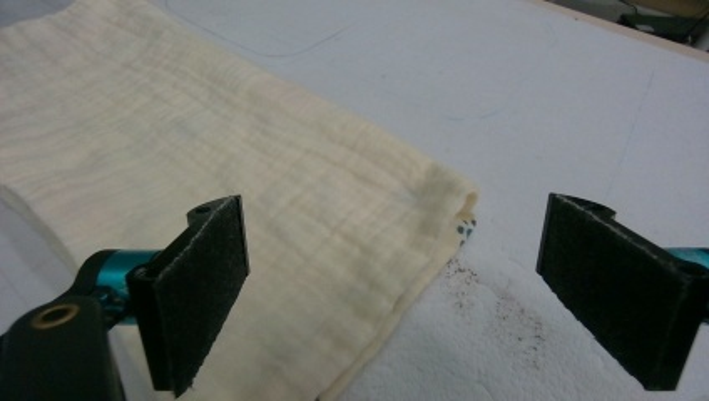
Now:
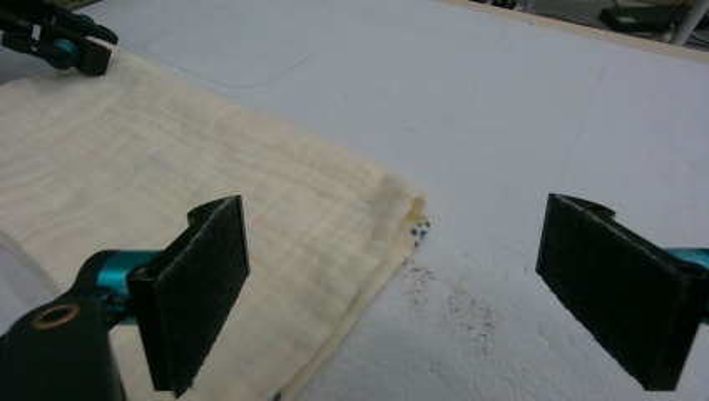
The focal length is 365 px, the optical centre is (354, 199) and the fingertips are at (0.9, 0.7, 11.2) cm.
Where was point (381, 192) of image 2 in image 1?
[428, 183]
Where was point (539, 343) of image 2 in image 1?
[592, 361]
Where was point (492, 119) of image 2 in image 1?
[538, 116]
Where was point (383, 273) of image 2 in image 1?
[430, 272]
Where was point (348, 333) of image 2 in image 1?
[391, 334]
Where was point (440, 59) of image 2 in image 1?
[482, 47]
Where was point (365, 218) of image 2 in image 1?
[410, 210]
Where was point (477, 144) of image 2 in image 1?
[524, 141]
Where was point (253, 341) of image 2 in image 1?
[289, 336]
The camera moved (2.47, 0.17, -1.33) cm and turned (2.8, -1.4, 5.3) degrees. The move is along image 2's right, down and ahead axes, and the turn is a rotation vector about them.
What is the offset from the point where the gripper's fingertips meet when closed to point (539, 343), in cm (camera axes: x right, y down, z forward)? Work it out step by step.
In image 1: (592, 361)
Lens distortion: small
With the camera's turn undone = (592, 361) rotated by (-2.8, 1.4, -5.3) degrees = (626, 362)
Disparity in x = 626 - 539 = 87 px
Pixels from centre = 626 - 354 = 272 px
Depth = (focal length * move right - pixels from centre * move ahead) / disparity = (365 * 2.47 - 272 * (-1.33)) / 87 = (901.55 - (-361.76)) / 87 = 1263.31 / 87 = 14.5 cm
Right of the camera = (x - centre x) * depth / focal length = (539 - 354) * 14.5 / 365 = 7.3 cm
Down from the camera = (y - centre y) * depth / focal length = (343 - 199) * 14.5 / 365 = 5.7 cm
Offset = (right, down, depth) - fingertips = (7.3, 5.7, 14.5) - (0.9, 0.7, 11.2) = (6.4, 5.0, 3.3) cm
Between the fingers? no
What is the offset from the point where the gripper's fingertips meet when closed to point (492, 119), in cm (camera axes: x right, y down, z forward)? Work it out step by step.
In image 1: (538, 116)
Lens distortion: small
With the camera's turn undone = (538, 116) rotated by (-2.8, 1.4, -5.3) degrees = (540, 117)
Disparity in x = 540 - 492 = 48 px
Pixels from centre = 540 - 354 = 186 px
Depth = (focal length * move right - pixels from centre * move ahead) / disparity = (365 * 2.47 - 186 * (-1.33)) / 48 = (901.55 - (-247.38)) / 48 = 1148.93 / 48 = 23.9 cm
Right of the camera = (x - centre x) * depth / focal length = (492 - 354) * 23.9 / 365 = 9.0 cm
Down from the camera = (y - centre y) * depth / focal length = (119 - 199) * 23.9 / 365 = -5.2 cm
Offset = (right, down, depth) - fingertips = (9.0, -5.2, 23.9) - (0.9, 0.7, 11.2) = (8.1, -5.9, 12.7) cm
Between the fingers? no
